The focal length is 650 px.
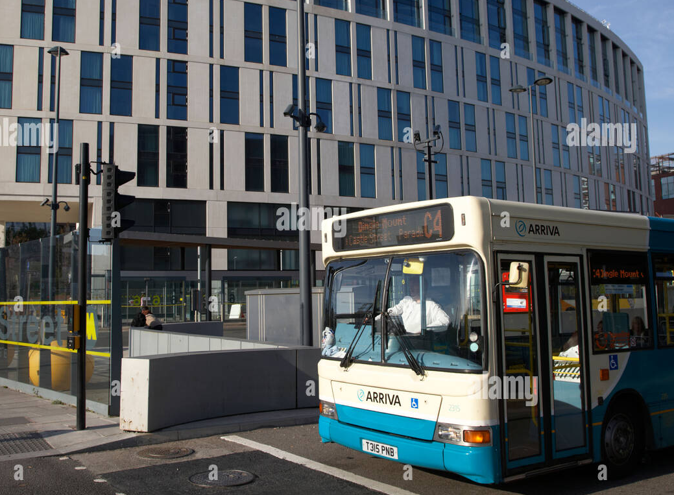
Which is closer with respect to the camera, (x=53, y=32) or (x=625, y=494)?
(x=625, y=494)

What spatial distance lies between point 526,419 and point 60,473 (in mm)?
4878

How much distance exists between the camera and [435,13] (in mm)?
48715

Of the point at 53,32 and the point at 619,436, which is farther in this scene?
the point at 53,32

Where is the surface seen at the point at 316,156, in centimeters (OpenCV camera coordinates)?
(-137, -617, 4372)

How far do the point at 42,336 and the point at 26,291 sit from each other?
4.24 feet

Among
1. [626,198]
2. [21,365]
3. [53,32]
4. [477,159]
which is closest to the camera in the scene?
[21,365]

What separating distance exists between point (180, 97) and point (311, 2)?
11303 mm

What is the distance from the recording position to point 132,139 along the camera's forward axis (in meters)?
39.2

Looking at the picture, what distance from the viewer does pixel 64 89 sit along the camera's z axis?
1493 inches

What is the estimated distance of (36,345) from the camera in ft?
40.1

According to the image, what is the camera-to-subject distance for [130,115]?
3931 cm

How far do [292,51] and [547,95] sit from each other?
921 inches

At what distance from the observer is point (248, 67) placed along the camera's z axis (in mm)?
42287

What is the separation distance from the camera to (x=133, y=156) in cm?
3915

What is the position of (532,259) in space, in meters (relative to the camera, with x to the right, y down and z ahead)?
(1.89, 0.12, 6.33)

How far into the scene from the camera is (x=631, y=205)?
208 ft

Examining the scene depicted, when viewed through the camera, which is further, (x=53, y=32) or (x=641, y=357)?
(x=53, y=32)

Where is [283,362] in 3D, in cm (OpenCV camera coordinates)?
(-85, 184, 1029)

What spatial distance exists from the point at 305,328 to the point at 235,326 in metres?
17.7

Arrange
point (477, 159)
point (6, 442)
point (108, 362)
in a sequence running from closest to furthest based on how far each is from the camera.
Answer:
point (6, 442) → point (108, 362) → point (477, 159)

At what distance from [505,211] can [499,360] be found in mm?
1401

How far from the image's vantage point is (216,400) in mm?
9452
